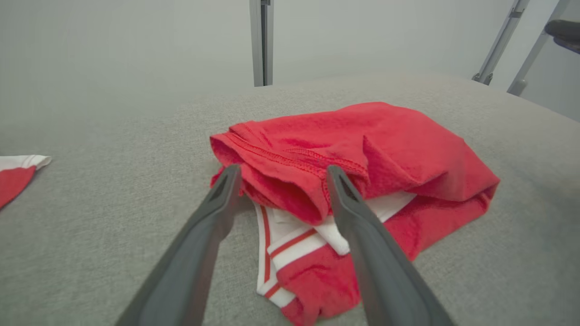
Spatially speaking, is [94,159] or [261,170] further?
[94,159]

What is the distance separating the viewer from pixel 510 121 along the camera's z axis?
304 millimetres

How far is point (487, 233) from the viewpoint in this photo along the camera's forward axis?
6.65 inches

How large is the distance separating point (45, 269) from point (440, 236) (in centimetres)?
26.3

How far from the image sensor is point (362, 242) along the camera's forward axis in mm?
67

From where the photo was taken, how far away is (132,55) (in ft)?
1.78

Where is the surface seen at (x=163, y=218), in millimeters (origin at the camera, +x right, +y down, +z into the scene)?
(-93, 45, 161)

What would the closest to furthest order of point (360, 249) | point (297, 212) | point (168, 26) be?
point (360, 249) < point (297, 212) < point (168, 26)

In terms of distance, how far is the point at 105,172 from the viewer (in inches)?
7.64

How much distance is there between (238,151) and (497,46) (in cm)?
129.4

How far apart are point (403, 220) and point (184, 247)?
14.9 centimetres

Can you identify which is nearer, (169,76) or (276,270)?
(276,270)

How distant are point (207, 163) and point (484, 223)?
0.796 ft

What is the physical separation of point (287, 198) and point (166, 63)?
607 millimetres

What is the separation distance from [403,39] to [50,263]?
38.58 inches

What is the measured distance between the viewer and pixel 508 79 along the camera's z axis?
94.8 cm

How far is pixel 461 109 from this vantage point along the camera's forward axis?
0.32 m

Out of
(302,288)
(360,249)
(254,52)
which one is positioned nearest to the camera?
(360,249)

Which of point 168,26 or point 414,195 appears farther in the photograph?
point 168,26

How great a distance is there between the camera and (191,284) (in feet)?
0.19

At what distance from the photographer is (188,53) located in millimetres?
581

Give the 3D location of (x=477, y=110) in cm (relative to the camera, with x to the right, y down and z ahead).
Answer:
(28.0, -7.1, 32.0)

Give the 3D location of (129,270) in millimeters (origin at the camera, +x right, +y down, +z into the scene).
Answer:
(-100, 70, 135)
